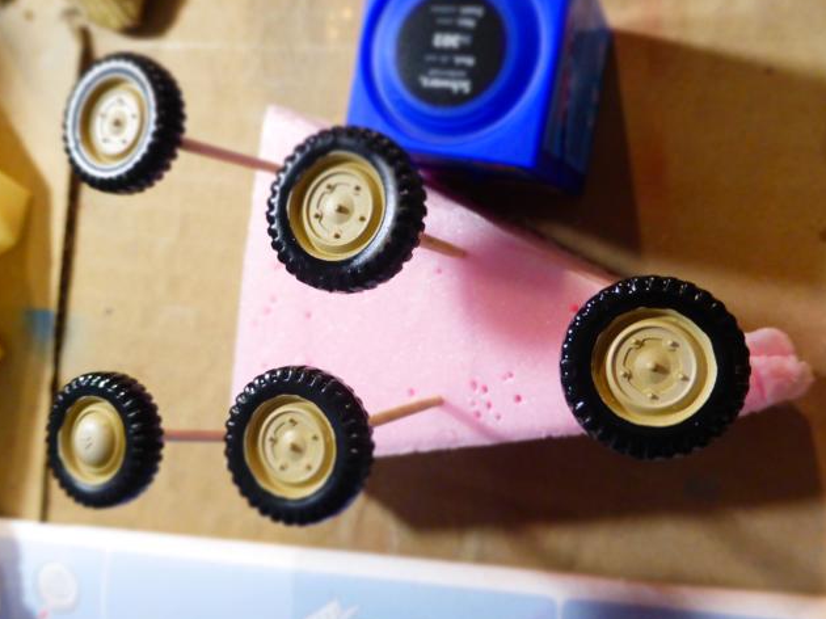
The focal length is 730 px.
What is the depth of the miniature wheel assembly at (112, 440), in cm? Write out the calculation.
Edge pixels: (104, 371), (104, 509)
Physical size: about 2.1 cm
Size in pixels = 509 - 371 = 138 px
Depth = focal length * physical size / size in pixels = 730 * 2.1 / 138 = 11.1 cm
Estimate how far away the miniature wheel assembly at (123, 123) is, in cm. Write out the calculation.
Edge pixels: (123, 51), (123, 194)
Physical size: about 2.2 cm
Size in pixels = 194 - 51 = 143 px
Depth = focal length * physical size / size in pixels = 730 * 2.2 / 143 = 11.2 cm
